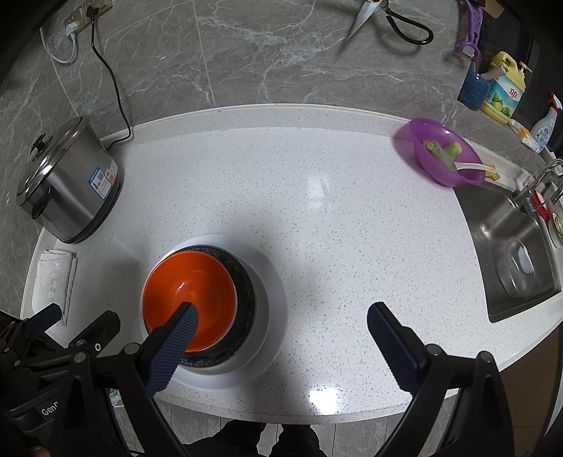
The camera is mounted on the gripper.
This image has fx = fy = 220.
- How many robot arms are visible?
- Two
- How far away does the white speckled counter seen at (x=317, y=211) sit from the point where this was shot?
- The camera is 0.37 meters from the white speckled counter seen at (x=317, y=211).
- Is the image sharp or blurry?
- Mostly sharp
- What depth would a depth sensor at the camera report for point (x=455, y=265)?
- Estimated at 0.31 meters.
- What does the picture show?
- A robot with two dark arms faces a white speckled kitchen counter holding stacked bowls and plates, a metal cooker, a purple basin with green vegetables, and a sink.
